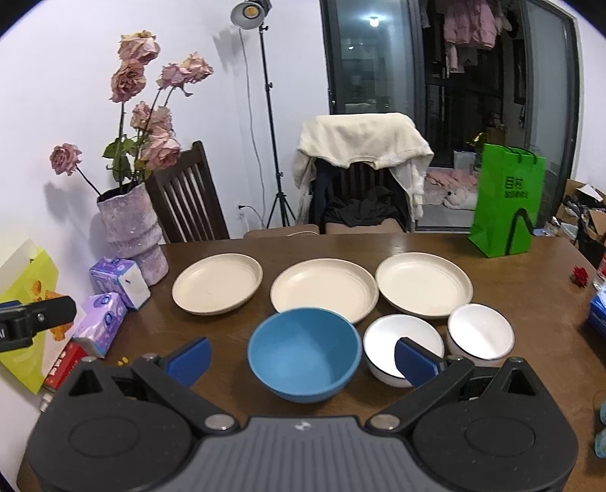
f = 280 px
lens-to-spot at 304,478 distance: 4 centimeters
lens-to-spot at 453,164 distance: 332 centimeters
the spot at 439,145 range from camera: 327 centimeters
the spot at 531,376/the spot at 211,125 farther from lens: the spot at 211,125
